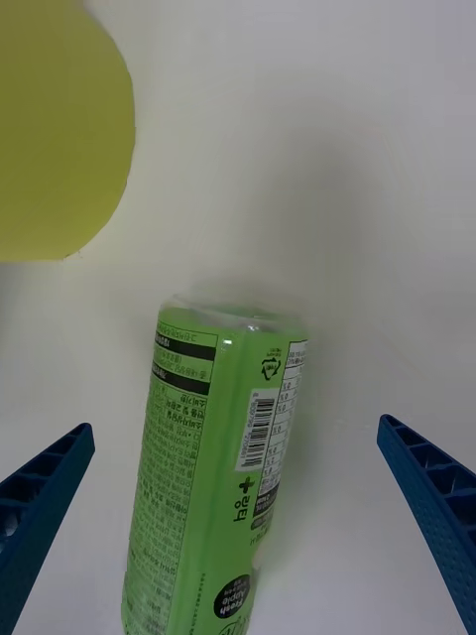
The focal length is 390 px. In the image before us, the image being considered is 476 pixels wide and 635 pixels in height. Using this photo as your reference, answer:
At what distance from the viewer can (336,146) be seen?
169 millimetres

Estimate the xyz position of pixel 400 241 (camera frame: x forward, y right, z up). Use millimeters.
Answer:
(160, 69, 33)

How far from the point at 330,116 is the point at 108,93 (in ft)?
0.378

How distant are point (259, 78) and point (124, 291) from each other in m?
0.134

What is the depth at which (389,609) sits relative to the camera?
6.86 inches

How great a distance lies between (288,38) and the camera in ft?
0.576

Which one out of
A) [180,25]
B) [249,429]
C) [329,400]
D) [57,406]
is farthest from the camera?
[57,406]

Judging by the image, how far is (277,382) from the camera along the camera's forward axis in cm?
14.2

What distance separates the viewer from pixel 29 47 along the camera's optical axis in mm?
158

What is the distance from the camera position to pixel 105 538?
259 mm

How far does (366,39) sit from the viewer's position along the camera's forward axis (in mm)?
160

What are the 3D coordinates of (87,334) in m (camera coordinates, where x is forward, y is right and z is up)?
(0.252, -0.095, -0.009)

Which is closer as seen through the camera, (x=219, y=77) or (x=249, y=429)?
(x=249, y=429)

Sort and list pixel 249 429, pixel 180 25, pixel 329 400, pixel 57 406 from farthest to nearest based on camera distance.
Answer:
pixel 57 406 > pixel 180 25 > pixel 329 400 > pixel 249 429

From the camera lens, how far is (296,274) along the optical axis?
183 mm

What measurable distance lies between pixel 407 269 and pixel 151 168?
0.478 feet

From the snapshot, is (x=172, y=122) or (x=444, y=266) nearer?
(x=444, y=266)

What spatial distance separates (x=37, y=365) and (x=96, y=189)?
141 millimetres

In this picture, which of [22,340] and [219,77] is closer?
[219,77]

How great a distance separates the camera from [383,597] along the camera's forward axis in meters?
0.175

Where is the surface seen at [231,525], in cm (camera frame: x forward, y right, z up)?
(14.9, -0.1, -7.9)

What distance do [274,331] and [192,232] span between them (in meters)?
0.093

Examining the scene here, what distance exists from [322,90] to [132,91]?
111 mm
